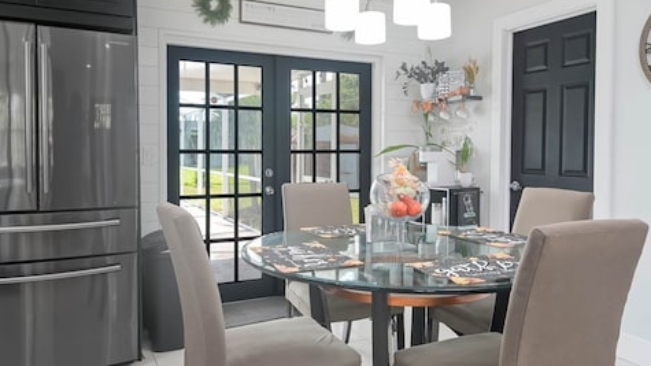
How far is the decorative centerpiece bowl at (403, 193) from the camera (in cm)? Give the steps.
Endpoints: (400, 160), (400, 219)
Real size ≈ 26.0 cm
Size in the image = 219 − 160 = 59 px
Focal length ≈ 500 px
Distance = focal length × real size ÷ size in the image = 500 × 26.0 ÷ 59 = 220.3 cm
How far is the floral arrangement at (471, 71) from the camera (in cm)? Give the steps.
Endpoints: (469, 59), (474, 87)
Real size ≈ 23.1 cm
Size in the image = √((474 − 469)² + (87 − 59)²) = 28 px
Distance = focal length × real size ÷ size in the image = 500 × 23.1 ÷ 28 = 412.5 cm
